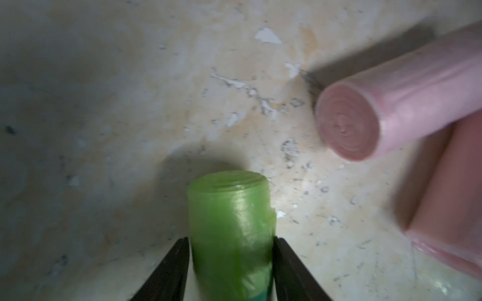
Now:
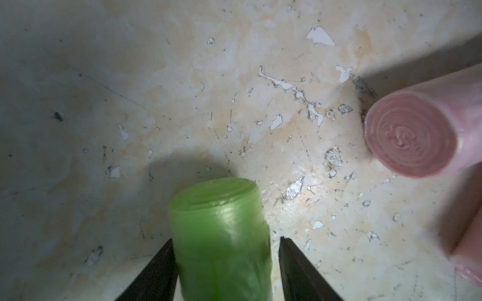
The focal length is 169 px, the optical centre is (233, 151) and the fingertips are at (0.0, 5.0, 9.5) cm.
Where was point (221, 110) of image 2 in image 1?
[177, 112]
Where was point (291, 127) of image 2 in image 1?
[247, 123]
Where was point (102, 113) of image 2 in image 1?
[56, 124]
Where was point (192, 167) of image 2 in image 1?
[152, 170]
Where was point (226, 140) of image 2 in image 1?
[185, 140]
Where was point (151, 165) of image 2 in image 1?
[110, 171]
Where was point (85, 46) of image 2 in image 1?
[34, 58]
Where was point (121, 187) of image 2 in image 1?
[81, 195]
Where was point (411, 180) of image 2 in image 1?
[362, 164]
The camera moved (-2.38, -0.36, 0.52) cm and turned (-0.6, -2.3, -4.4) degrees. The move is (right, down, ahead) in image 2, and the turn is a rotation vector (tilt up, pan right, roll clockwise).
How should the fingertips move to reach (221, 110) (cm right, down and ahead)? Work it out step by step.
In image 1: (177, 112)
Lens distortion: small
With the camera's turn undone = (177, 112) rotated by (0.6, 2.3, 4.4) degrees = (187, 107)
Shift in x = 187 − 221 = -34 px
Pixels from centre = 187 − 233 = -46 px
Depth = (focal length × move right − pixels from centre × move ahead) ÷ shift = (169 × (-2.38) − (-46) × 0.52) ÷ (-34) = (-402.22 − (-23.92)) ÷ (-34) = -378.3 ÷ (-34) = 11.1 cm
Right of the camera ≈ -0.7 cm
Down from the camera ≈ -2.5 cm
Offset = (right, down, depth) − fingertips = (-0.7, -2.5, 11.1) − (0.0, 5.0, 9.5) = (-0.7, -7.5, 1.6) cm
Between the fingers? no
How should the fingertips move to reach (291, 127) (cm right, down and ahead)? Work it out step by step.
In image 1: (247, 123)
Lens distortion: small
With the camera's turn undone = (247, 123) rotated by (0.6, 2.3, 4.4) degrees = (256, 122)
Shift in x = 256 − 291 = -35 px
Pixels from centre = 256 − 233 = 23 px
Depth = (focal length × move right − pixels from centre × move ahead) ÷ shift = (169 × (-2.38) − 23 × 0.52) ÷ (-35) = (-402.22 − 11.96) ÷ (-35) = -414.18 ÷ (-35) = 11.8 cm
Right of the camera = (x − centre x) × depth ÷ focal length = (291 − 233) × 11.8 ÷ 169 = 4.0 cm
Down from the camera = (y − centre y) × depth ÷ focal length = (127 − 151) × 11.8 ÷ 169 = -1.7 cm
Offset = (right, down, depth) − fingertips = (4.0, -1.7, 11.8) − (0.0, 5.0, 9.5) = (4.0, -6.7, 2.3) cm
Between the fingers? no
